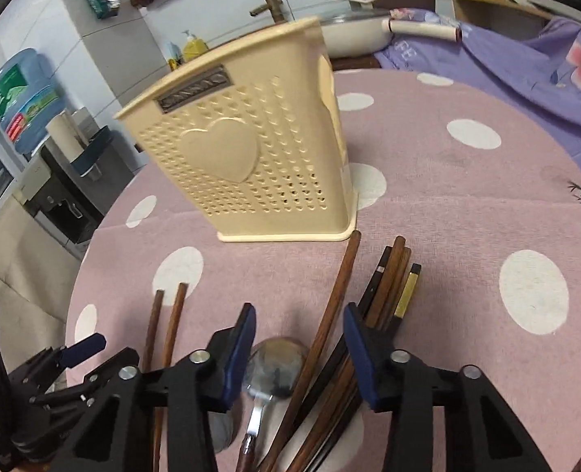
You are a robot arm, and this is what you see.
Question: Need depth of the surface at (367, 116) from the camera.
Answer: It's roughly 30.5 cm from the lens.

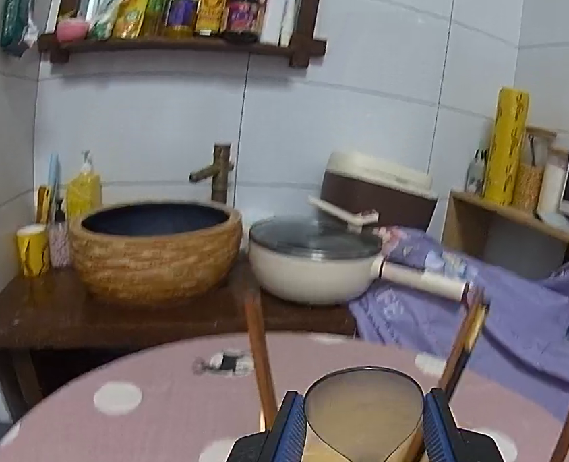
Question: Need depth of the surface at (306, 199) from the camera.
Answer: It's roughly 121.3 cm from the lens.

